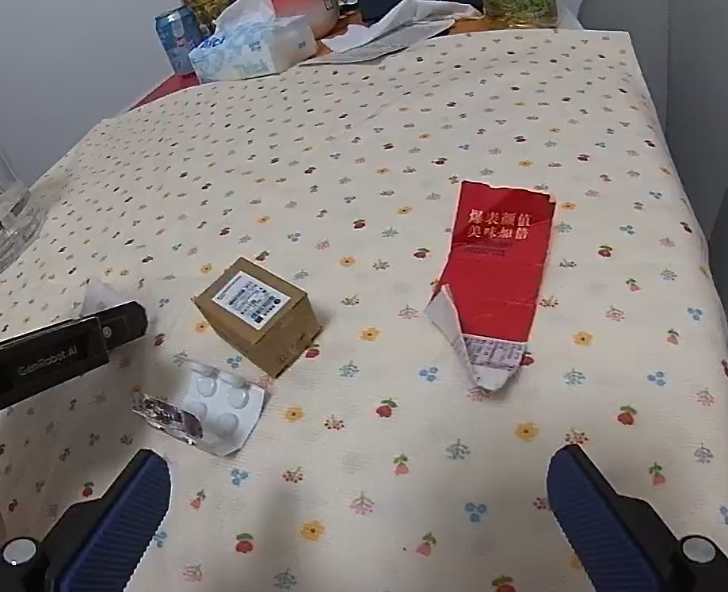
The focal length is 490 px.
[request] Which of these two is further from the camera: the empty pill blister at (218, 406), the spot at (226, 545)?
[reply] The empty pill blister at (218, 406).
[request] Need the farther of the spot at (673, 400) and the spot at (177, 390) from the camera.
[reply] The spot at (177, 390).
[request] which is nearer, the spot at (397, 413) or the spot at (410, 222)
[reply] The spot at (397, 413).
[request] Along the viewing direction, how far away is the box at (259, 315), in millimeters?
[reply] 195 mm.
